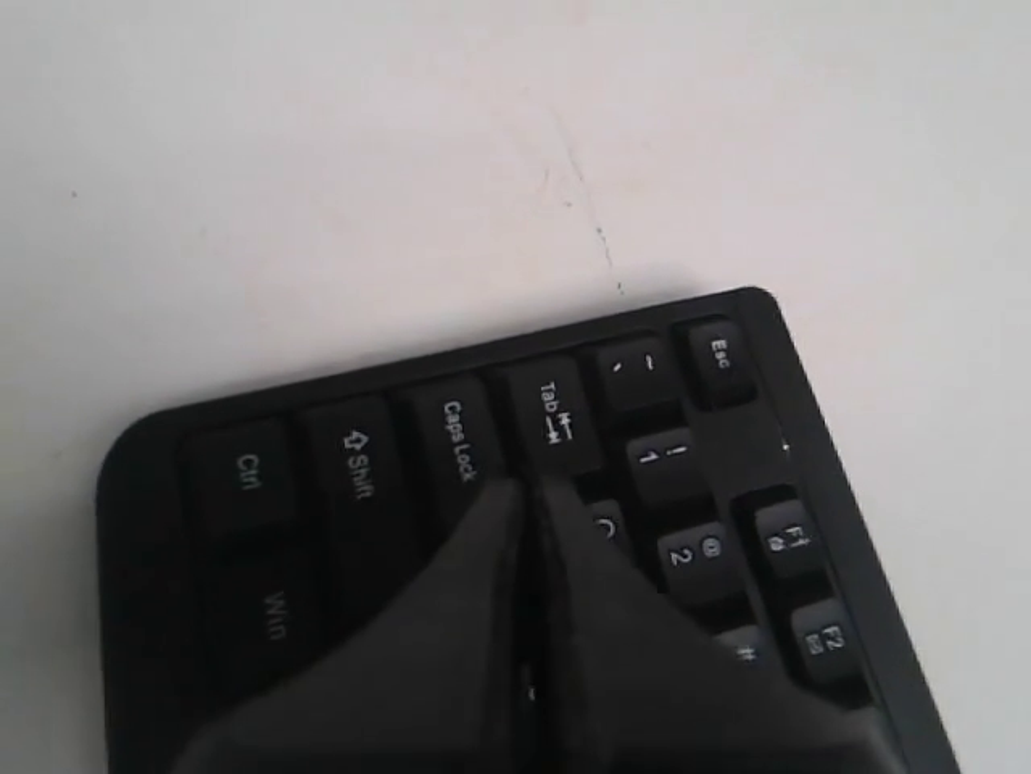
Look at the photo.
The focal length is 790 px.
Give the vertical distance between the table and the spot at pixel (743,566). 2.2 cm
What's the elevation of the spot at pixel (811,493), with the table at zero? 2.1 cm
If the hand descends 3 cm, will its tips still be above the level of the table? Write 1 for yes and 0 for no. 1
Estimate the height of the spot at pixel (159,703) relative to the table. 1.6 cm
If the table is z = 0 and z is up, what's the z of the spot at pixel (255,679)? 1.9 cm
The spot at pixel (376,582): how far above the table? 2.1 cm
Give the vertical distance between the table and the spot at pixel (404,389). 2.0 cm
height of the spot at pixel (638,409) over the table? 2.3 cm
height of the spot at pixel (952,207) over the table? 0.0 cm
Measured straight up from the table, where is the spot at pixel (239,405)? 1.6 cm
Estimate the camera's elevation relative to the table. 16.6 cm
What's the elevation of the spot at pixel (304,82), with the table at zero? 0.0 cm
